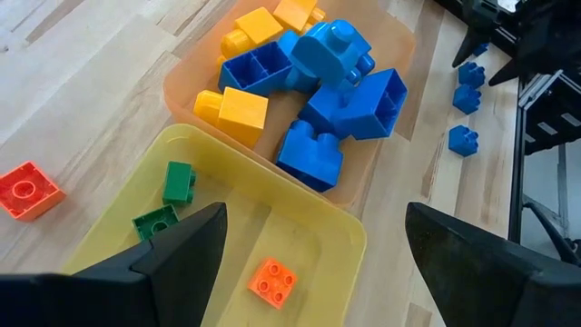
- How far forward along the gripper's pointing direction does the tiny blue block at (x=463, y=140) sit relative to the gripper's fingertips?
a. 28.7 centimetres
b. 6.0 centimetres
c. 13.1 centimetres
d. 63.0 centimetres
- a. 28.7 centimetres
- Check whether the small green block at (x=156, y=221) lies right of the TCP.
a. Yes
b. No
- b. No
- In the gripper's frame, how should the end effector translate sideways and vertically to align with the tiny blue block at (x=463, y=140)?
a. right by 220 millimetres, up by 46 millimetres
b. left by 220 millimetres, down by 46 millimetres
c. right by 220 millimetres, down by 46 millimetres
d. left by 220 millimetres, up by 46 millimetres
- c. right by 220 millimetres, down by 46 millimetres
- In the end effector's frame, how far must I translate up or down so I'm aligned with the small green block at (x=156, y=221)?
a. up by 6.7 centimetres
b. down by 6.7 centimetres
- b. down by 6.7 centimetres
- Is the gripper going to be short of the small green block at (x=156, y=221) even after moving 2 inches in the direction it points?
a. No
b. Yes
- b. Yes
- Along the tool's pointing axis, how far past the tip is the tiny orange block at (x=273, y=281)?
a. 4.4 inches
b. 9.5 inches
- a. 4.4 inches
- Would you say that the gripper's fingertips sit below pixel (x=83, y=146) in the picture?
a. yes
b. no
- a. yes
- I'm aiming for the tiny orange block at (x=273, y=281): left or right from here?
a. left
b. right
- a. left
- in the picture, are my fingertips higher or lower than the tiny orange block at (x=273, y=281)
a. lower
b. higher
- b. higher
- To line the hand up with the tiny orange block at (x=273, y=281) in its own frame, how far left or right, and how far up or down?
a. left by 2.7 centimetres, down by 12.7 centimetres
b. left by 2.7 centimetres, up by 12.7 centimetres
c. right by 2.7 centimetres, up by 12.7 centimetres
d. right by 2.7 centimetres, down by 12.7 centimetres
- a. left by 2.7 centimetres, down by 12.7 centimetres
